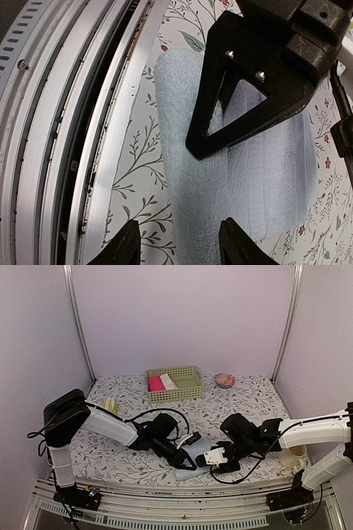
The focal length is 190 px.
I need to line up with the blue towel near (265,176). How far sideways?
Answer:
right: 87 mm
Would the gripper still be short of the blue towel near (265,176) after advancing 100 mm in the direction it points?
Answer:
no
